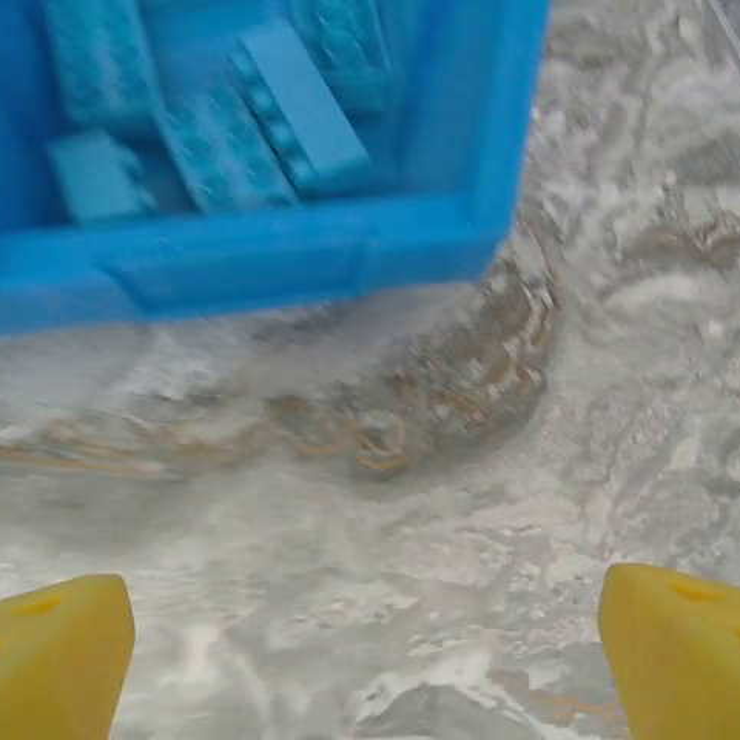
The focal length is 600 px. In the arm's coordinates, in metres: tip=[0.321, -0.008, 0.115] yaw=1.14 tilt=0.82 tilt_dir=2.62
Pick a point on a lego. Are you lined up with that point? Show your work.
Lego: at (322, 154)
Where the gripper would land if lowered vertically: (333, 601)
Offset right in the image ~ -0.005 m
Offset up in the image ~ 0.138 m
Image right, in the arm's axes = (cos(yaw), sin(yaw)) = (cos(1.14), sin(1.14)) = (0.418, 0.909)
Image up, in the arm's axes = (-sin(yaw), cos(yaw)) = (-0.909, 0.418)
Move = offset right * image right + offset up * image up = -0.005 * (0.418, 0.909) + 0.138 * (-0.909, 0.418) = (-0.128, 0.053) m
Target = tip + move = (0.321, -0.008) + (-0.128, 0.053) = (0.193, 0.045) m
Distance to move = sqrt((-0.128)**2 + 0.053**2) = 0.139 m
Lined up (within 0.02 m)? 0.139 >= 0.02, so no
